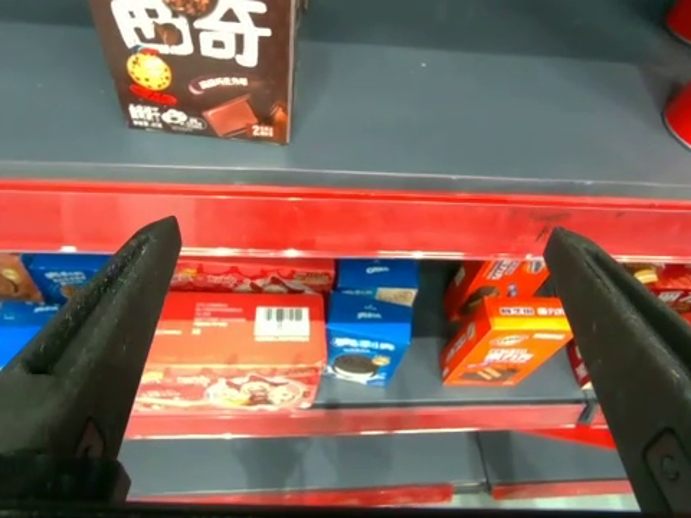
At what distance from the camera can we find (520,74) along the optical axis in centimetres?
34.0

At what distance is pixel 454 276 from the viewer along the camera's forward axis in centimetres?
73.3

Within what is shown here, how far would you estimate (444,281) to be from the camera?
28.59 inches

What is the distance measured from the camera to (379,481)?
936 millimetres

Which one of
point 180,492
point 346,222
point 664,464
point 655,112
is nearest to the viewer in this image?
point 664,464

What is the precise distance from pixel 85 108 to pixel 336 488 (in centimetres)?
85.0

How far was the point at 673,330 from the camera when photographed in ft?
0.300

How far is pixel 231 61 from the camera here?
8.60 inches

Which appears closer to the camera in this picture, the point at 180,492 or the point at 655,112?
the point at 655,112

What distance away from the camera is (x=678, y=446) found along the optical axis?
0.081 metres

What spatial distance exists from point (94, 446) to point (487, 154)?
0.255 meters

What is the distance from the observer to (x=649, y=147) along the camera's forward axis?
1.018 ft

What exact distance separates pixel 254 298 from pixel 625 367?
17.61 inches

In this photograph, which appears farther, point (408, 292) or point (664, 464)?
point (408, 292)

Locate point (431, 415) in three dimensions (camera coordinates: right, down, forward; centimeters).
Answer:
(11.1, 20.6, 63.7)

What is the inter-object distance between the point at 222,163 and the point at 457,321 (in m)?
0.517

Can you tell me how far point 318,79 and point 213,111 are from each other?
88 mm

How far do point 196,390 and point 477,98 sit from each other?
1.313ft

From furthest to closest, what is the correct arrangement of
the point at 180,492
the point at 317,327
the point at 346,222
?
the point at 180,492 > the point at 317,327 > the point at 346,222

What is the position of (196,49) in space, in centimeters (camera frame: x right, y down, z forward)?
(-6.7, -9.3, 21.4)

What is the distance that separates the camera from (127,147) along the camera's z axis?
24.9 centimetres

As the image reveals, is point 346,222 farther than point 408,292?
No

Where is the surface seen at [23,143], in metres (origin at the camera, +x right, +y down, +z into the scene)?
(-0.168, -0.060, 0.245)
